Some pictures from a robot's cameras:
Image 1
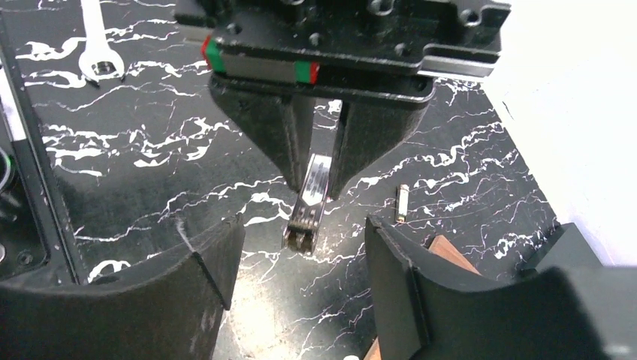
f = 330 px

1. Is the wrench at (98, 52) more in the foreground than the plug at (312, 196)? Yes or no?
no
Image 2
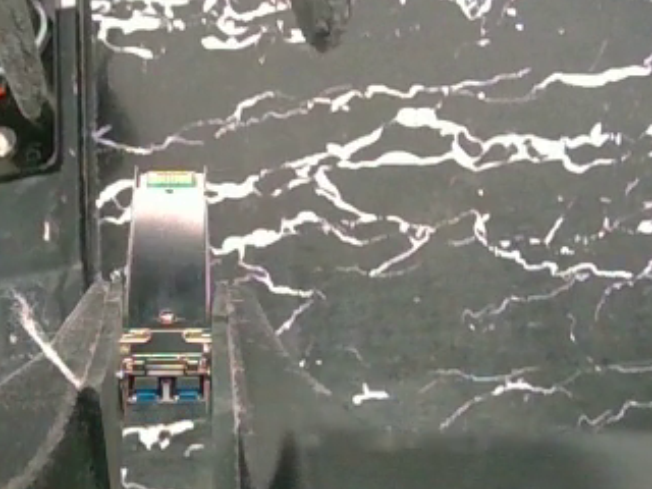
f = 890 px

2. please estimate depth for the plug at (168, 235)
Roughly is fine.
about 15cm
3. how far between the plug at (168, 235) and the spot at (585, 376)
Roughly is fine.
about 33cm
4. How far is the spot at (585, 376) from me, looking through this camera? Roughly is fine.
about 43cm
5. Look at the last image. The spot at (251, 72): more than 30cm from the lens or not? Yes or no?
yes
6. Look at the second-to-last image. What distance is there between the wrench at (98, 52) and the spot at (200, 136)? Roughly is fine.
about 15cm
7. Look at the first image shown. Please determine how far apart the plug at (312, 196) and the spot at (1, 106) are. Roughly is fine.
about 36cm
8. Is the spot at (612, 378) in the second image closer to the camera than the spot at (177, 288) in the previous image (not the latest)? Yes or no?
no
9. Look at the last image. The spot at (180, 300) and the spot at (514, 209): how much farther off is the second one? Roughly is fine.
about 33cm
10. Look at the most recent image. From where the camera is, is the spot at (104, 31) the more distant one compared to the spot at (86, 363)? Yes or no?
yes
